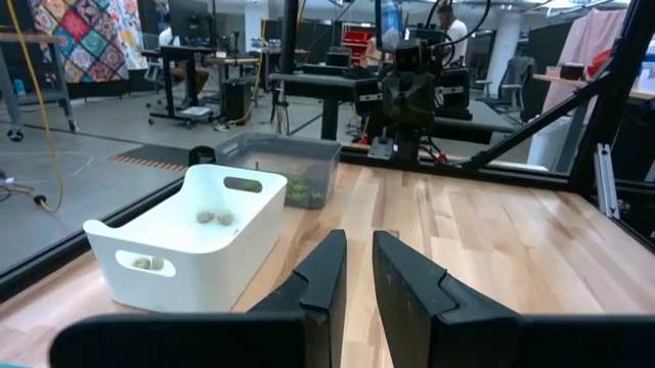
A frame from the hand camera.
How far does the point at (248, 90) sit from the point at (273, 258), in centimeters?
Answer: 424.6 centimeters
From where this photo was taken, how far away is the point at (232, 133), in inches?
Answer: 161.1 inches
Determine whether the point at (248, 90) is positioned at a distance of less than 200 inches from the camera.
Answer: yes
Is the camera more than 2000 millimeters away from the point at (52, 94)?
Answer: yes
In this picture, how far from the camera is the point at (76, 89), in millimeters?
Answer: 4991 millimeters
